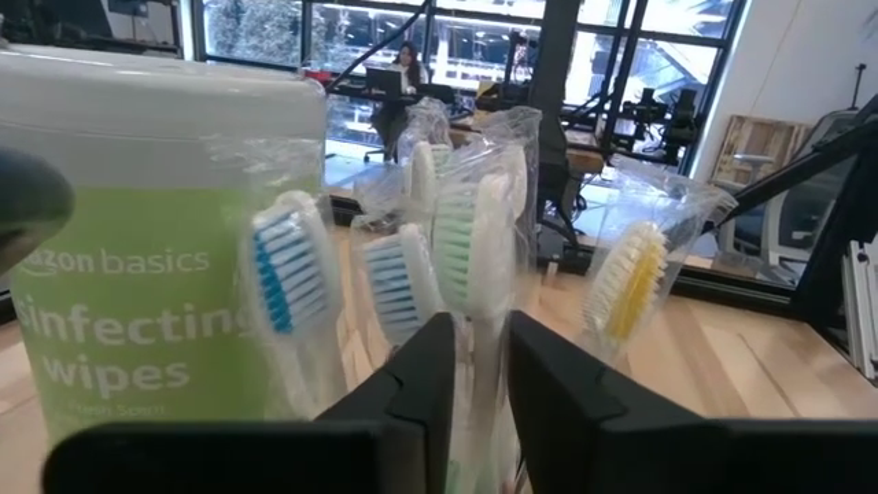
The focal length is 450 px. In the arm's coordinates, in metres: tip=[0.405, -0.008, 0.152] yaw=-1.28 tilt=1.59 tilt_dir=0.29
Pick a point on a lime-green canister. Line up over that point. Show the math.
Lime-green canister: pixel (151, 261)
Spot straight below the gripper: (482, 328)
Error right in the image ≈ -0.093 m
Error up in the image ≈ 0.021 m
Image right, in the arm's axes = (cos(yaw), sin(yaw)) = (cos(-1.28), sin(-1.28)) = (0.287, -0.958)
Image up, in the arm's axes = (-sin(yaw), cos(yaw)) = (0.958, 0.287)
Move = error right × image right + error up × image up = -0.093 × (0.287, -0.958) + 0.021 × (0.958, 0.287) = (-0.007, 0.095) m
Goal = tip + move = (0.405, -0.008) + (-0.007, 0.095) = (0.398, 0.087) m
Distance to move = √((-0.007)² + 0.095²) = 0.095 m
Lined up to begin with (within 0.02 m)? 0.095 ≥ 0.02, so no
